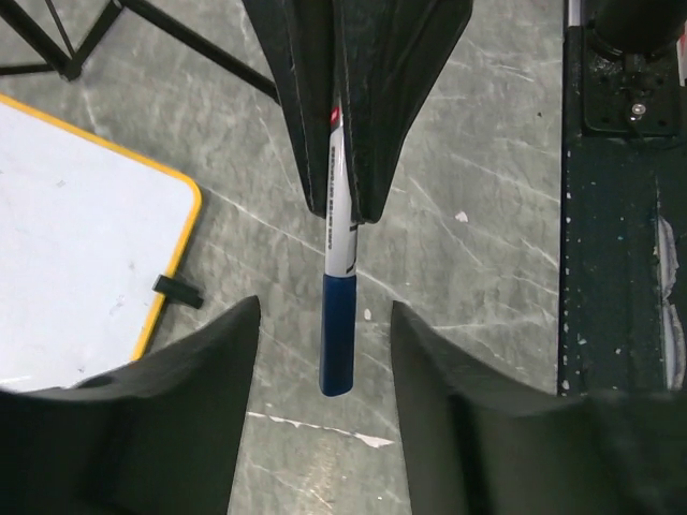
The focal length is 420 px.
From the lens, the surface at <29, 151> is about 292 millimeters away.
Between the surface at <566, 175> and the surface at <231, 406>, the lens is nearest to the surface at <231, 406>.
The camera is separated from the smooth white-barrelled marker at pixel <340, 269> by 129 millimeters.
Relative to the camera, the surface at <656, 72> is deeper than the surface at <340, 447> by 49 millimeters.
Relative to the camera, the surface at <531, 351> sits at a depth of 288 millimeters.
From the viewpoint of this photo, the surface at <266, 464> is 289 millimeters away.
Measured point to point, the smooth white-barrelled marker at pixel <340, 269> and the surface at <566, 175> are 274 millimeters apart.
